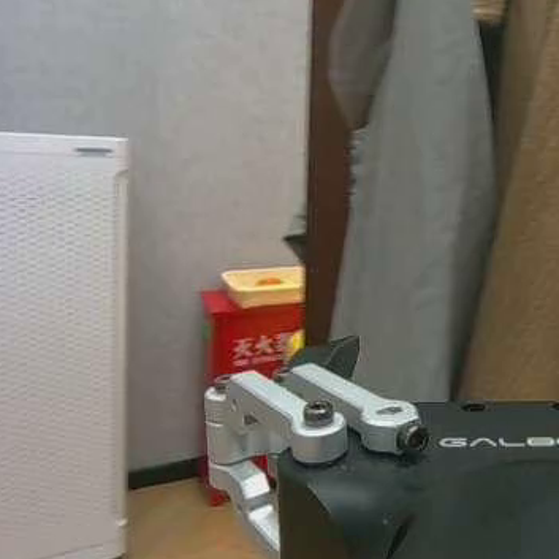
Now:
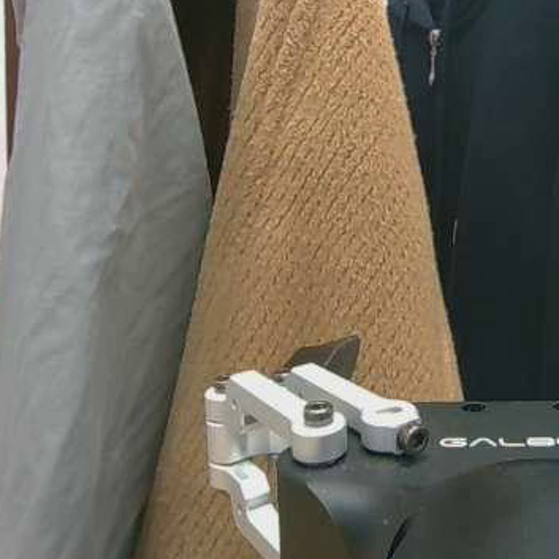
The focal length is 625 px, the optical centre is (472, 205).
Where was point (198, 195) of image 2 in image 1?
[489, 195]
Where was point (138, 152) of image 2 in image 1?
[466, 163]
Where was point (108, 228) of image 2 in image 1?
[454, 219]
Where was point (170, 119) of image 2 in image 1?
[480, 138]
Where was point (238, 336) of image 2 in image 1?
[528, 305]
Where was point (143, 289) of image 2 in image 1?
[461, 265]
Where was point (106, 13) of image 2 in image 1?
[451, 62]
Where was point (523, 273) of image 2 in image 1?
out of view
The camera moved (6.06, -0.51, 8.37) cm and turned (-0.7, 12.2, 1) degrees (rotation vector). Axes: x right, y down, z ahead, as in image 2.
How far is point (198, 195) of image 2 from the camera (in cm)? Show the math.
Match in image 1: (489, 195)
Lens distortion: small
Without the rotation = (489, 195) rotated by (0.7, -12.2, -1) degrees = (354, 188)
Parallax in x = 354 − 198 = 156 px
Pixels from centre = 354 − 472 = -118 px
Depth = (focal length × move right − pixels from centre × move ahead) ÷ parallax = (625 × 6.06 − (-118) × 8.37) ÷ 156 = (3787.5 − (-987.66)) ÷ 156 = 4775.16 ÷ 156 = 30.6 cm
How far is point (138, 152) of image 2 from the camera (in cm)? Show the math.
Match in image 1: (466, 163)
Lens distortion: small
Without the rotation = (466, 163) rotated by (0.7, -12.2, -1) degrees = (330, 155)
Parallax in x = 330 − 138 = 192 px
Pixels from centre = 330 − 472 = -142 px
Depth = (focal length × move right − pixels from centre × move ahead) ÷ parallax = (625 × 6.06 − (-142) × 8.37) ÷ 192 = (3787.5 − (-1188.54)) ÷ 192 = 4976.04 ÷ 192 = 25.9 cm
